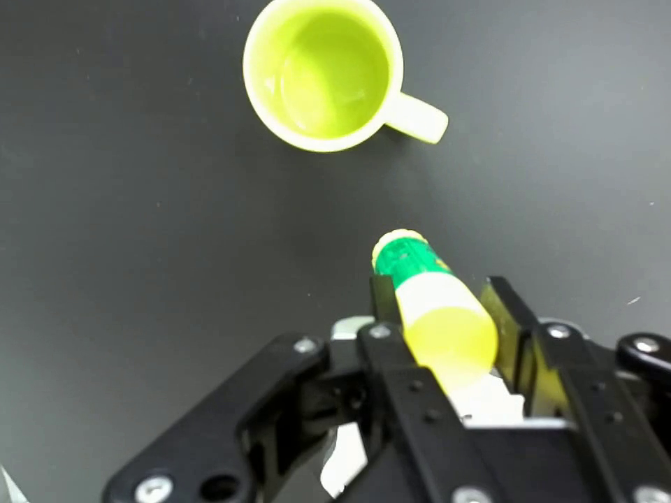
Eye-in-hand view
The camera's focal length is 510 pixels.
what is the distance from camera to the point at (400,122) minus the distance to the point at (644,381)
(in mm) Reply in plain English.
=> It's 184 mm farther away.
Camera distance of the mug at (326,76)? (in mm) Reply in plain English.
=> Depth: 364 mm.
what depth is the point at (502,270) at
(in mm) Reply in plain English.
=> 395 mm or so.
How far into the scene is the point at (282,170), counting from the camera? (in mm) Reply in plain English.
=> Around 388 mm.
